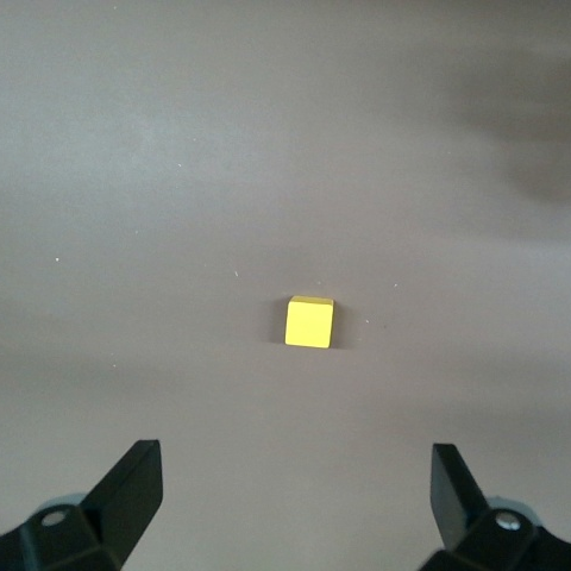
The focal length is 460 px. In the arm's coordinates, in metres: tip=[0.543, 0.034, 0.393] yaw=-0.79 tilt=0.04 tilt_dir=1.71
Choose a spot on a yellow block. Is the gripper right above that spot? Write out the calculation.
Yellow block: pixel (311, 314)
Going straight down, the gripper lands at: (329, 312)
Gap right in the image ~ -0.020 m
Gap up in the image ~ -0.002 m
Image right, in the arm's axes = (cos(yaw), sin(yaw)) = (cos(-0.79), sin(-0.79)) = (0.704, -0.710)
Image up, in the arm's axes = (-sin(yaw), cos(yaw)) = (0.710, 0.704)
Move = gap right * image right + gap up * image up = -0.020 * (0.704, -0.710) + (-0.002) * (0.710, 0.704) = (-0.015, 0.013) m
Goal = tip + move = (0.543, 0.034) + (-0.015, 0.013) = (0.528, 0.047) m
Length of the move = sqrt((-0.015)**2 + 0.013**2) = 0.01985 m
Lined up (within 0.02 m)? 0.01985 < 0.02, so yes
